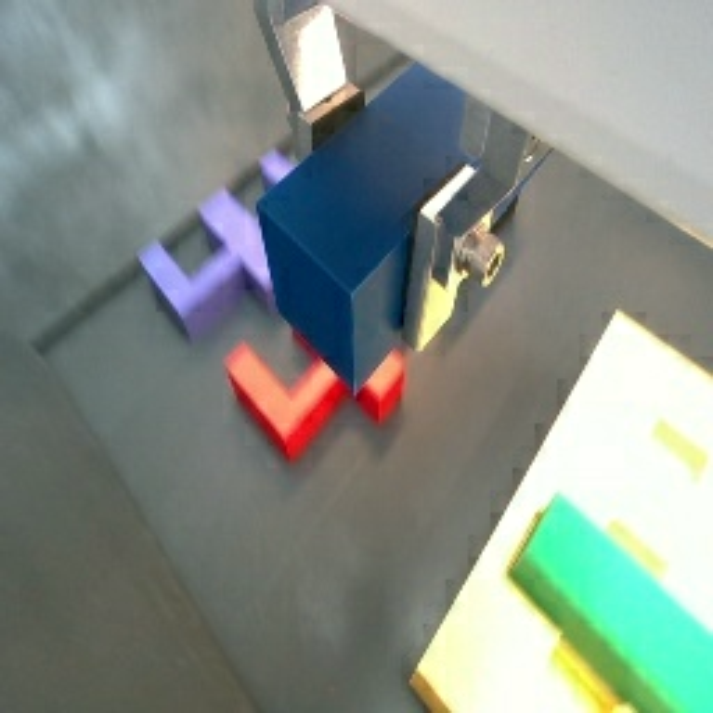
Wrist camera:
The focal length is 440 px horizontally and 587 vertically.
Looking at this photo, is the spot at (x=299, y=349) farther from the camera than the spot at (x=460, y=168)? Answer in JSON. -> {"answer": true}
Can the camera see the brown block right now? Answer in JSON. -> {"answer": false}
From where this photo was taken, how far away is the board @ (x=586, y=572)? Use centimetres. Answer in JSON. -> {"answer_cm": 21.0}
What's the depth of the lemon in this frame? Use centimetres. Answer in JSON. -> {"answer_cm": null}
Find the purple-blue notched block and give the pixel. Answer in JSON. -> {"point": [215, 265]}
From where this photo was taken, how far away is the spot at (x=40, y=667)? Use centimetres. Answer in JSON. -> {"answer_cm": 20.3}
